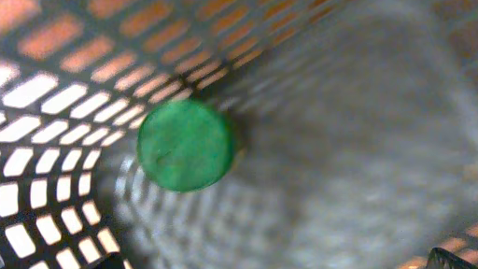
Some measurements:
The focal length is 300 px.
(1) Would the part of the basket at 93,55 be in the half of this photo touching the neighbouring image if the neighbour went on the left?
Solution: Yes.
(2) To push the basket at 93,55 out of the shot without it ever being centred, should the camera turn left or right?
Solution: Right.
